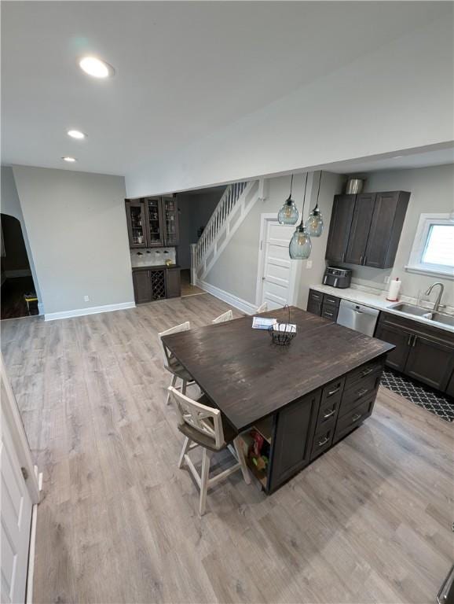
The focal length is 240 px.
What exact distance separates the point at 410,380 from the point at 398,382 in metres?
0.18

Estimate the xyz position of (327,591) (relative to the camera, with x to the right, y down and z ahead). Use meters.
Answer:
(0.58, 1.67, 1.39)

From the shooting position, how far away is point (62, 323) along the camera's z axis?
4.76m

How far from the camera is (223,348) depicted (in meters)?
2.20

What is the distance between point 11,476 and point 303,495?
6.56 feet

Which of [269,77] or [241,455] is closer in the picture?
[269,77]

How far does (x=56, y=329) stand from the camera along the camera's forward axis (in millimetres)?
4527

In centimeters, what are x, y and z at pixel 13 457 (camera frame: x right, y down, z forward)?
(-137, 100, 155)

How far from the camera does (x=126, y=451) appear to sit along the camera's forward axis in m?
2.22

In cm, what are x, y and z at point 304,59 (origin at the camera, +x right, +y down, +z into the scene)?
(40, -125, 124)

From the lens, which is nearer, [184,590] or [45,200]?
[184,590]

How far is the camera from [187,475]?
2.01 m

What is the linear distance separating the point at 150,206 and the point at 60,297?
2.73 meters

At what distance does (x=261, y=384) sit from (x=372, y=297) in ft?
9.59

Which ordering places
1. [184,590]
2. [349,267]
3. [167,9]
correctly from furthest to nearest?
[349,267] > [184,590] > [167,9]

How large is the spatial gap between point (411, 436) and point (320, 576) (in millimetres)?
1634

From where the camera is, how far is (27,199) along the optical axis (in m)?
4.18

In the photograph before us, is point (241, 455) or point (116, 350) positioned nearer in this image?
point (241, 455)

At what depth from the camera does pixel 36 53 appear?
1201mm

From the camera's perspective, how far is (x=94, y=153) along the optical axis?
315 cm

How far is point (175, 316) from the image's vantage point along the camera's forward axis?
17.1 ft

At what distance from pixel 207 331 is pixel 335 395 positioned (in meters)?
1.30

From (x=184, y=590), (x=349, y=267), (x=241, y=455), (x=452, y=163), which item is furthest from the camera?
(x=349, y=267)
